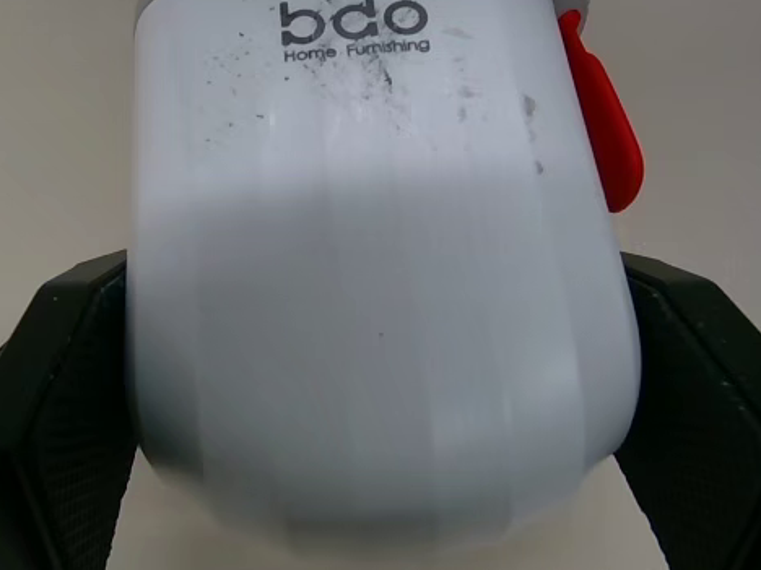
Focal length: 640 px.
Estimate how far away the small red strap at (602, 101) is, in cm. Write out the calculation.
Actual span ≈ 3.1 cm
Endpoints: (578, 12), (631, 202)
Apparent span = √((631 - 578)² + (202 - 12)²) = 197 px
Depth = focal length · actual span / apparent span = 640 · 3.1 / 197 = 10.1 cm
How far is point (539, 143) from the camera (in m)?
0.08
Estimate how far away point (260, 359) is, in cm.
6.8
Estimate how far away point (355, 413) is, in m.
0.07
